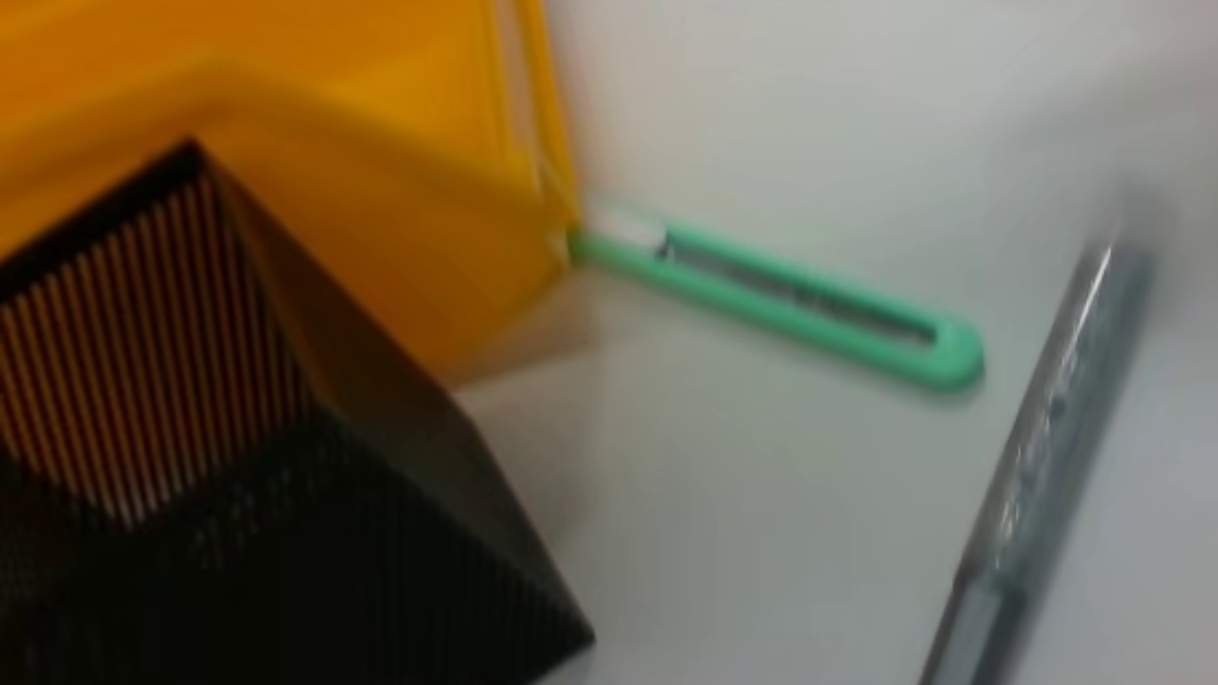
<question>Which is further off, the pen holder at (279, 576) or the mint-green art knife at (925, 347)?</question>
<answer>the mint-green art knife</answer>
<question>Looking at the mint-green art knife at (925, 347), how wide is it?</question>
<answer>0.6 inches</answer>
